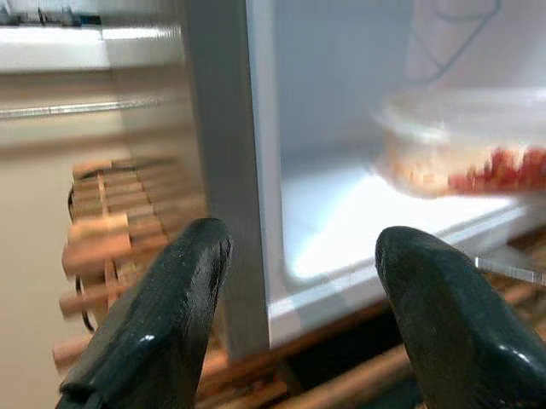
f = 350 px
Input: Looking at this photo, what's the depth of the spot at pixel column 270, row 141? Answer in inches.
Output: I'd say 5.0 inches.
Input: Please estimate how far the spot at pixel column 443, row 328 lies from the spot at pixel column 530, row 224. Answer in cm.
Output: I'd say 24.2 centimetres.
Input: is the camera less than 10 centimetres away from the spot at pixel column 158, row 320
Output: Yep.
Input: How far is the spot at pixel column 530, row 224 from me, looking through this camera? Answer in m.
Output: Maybe 0.251 metres.
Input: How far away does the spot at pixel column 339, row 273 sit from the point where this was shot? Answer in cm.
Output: 17.7 centimetres, roughly.
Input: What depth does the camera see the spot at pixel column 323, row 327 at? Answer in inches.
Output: It's roughly 7.2 inches from the lens.
